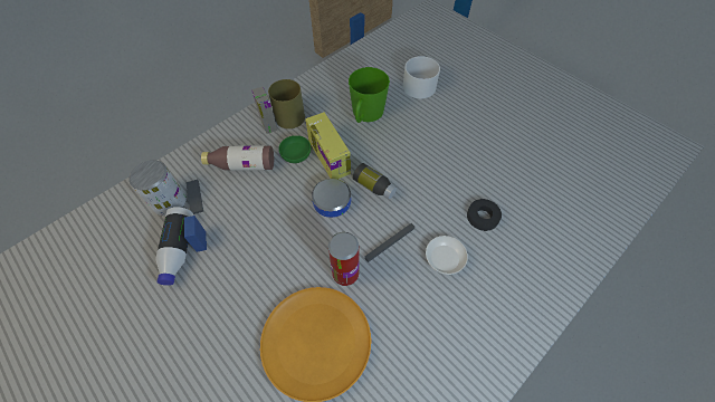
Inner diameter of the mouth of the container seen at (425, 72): 8.7 cm
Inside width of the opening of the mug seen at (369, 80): 9.5 cm
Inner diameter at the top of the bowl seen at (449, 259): 8.1 cm
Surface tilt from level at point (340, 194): 0 deg
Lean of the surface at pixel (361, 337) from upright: 69 deg
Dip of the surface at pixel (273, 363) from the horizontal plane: 21 deg
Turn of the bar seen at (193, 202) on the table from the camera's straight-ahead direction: 19 deg
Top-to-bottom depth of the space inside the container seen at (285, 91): 8.7 cm
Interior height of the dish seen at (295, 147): 1.9 cm
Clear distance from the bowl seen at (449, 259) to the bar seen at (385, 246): 4.9 cm
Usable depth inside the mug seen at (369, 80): 9.1 cm
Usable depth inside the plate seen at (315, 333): 1.2 cm
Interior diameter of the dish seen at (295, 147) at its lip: 7.3 cm
